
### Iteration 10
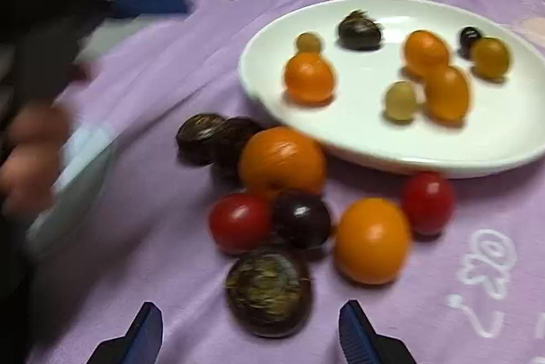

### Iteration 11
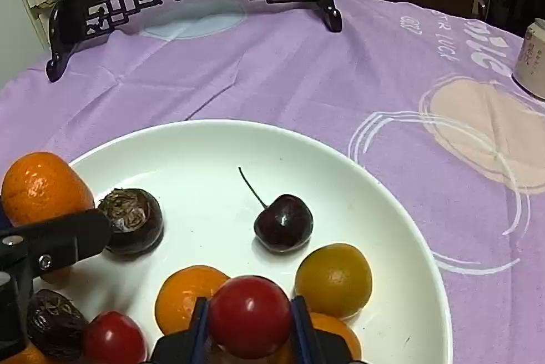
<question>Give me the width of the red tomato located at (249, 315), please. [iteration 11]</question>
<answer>2.6 cm</answer>
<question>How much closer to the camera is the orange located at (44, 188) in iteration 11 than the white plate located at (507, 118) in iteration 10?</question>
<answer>7.4 cm</answer>
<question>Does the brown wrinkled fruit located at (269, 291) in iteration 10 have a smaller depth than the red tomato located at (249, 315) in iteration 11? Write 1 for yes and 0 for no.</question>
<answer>0</answer>
